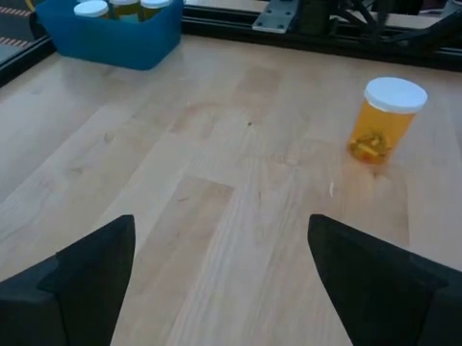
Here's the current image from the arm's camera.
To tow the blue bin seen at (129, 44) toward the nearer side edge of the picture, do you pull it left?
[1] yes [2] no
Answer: [1]
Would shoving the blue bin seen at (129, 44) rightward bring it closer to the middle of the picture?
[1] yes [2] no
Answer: [1]
